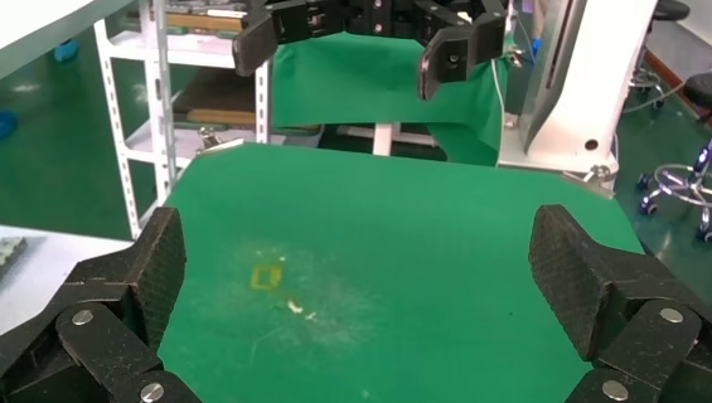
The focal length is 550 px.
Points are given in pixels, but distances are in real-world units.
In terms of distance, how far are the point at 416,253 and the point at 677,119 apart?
2.99 m

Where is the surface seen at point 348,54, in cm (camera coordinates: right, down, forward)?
(-2.1, -36.0, 133.8)

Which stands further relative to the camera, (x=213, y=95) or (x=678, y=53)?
(x=678, y=53)

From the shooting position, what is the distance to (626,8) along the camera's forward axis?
1.73 metres

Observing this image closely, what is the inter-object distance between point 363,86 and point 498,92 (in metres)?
0.33

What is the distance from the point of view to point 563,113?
1.94 m

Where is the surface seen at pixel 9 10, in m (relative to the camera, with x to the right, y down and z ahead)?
(-0.314, -0.173, 0.468)

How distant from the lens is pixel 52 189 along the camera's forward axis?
2058 millimetres

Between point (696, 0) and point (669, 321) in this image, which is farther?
point (696, 0)

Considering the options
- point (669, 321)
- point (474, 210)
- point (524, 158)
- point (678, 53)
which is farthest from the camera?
point (678, 53)

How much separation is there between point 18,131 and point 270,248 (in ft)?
7.65

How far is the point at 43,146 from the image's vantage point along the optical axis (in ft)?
7.58

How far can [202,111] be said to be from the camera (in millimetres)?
1578

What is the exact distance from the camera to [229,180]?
28.57 inches

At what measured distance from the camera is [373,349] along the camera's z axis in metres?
0.52

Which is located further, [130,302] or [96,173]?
[96,173]

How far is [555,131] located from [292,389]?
1.75 meters

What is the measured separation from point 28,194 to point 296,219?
1805 millimetres

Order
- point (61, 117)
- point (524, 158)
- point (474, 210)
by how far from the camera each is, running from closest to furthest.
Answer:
point (474, 210), point (524, 158), point (61, 117)

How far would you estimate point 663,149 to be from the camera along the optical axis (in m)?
2.75

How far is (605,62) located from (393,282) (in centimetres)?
155.2

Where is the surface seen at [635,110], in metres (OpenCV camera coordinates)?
(1.492, -0.492, 3.020)

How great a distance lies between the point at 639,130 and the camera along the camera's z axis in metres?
2.91
